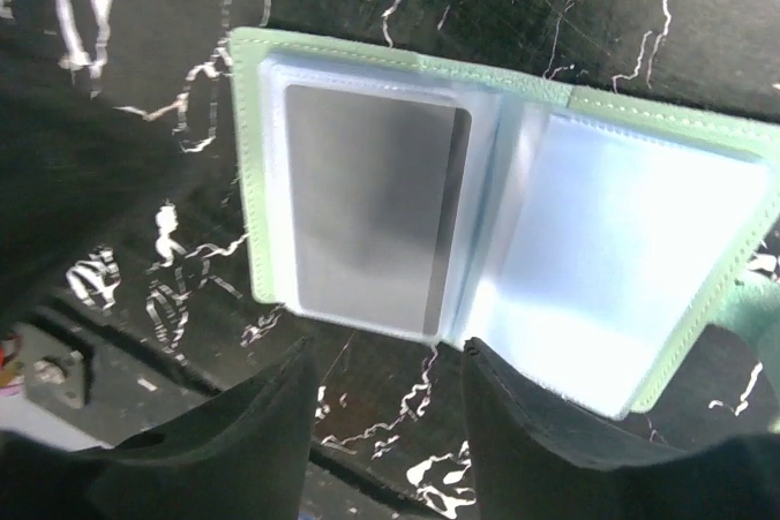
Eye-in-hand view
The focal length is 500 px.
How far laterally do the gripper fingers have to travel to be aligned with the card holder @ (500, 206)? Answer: 34 millimetres right
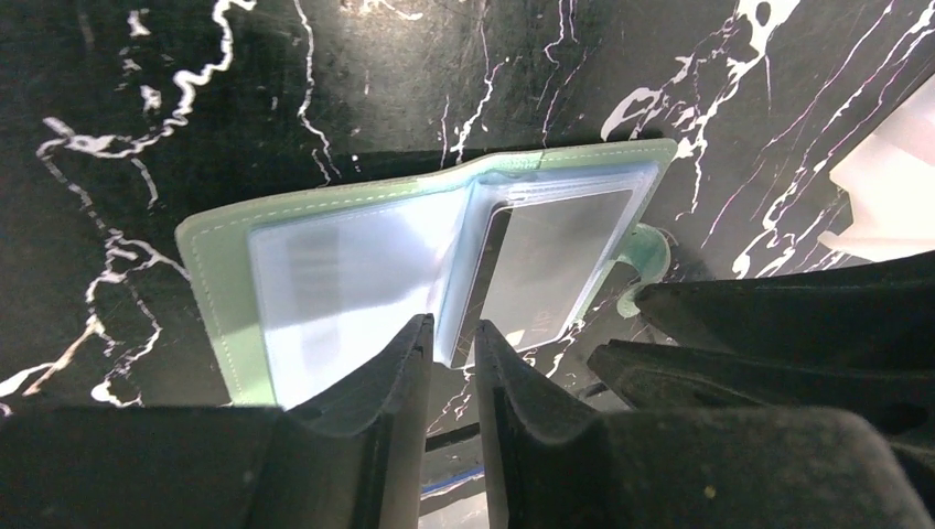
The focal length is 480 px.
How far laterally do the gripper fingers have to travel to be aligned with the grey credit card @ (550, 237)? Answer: 35 millimetres right
